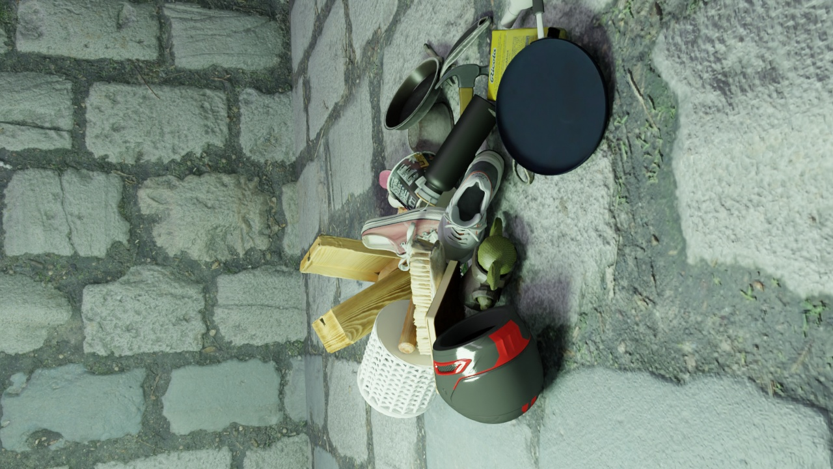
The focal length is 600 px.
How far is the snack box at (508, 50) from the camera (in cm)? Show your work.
Opposite edges: (487, 98), (565, 30)
True span across the view: about 16.9 cm
Span in pixels = sqrt((565 - 487)^2 + (98 - 30)^2) = 103 px
Depth = focal length * true span / span in pixels = 600 * 16.9 / 103 = 98.4 cm
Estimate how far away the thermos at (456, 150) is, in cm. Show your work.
Opposite edges: (489, 101), (419, 207)
True span across the view: about 23.3 cm
Span in pixels = sqrt((489 - 419)^2 + (207 - 101)^2) = 127 px
Depth = focal length * true span / span in pixels = 600 * 23.3 / 127 = 110.1 cm
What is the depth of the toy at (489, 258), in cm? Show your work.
Opposite edges: (503, 225), (464, 304)
True span across the view: about 15.7 cm
Span in pixels = sqrt((503 - 464)^2 + (304 - 225)^2) = 88 px
Depth = focal length * true span / span in pixels = 600 * 15.7 / 88 = 107.0 cm
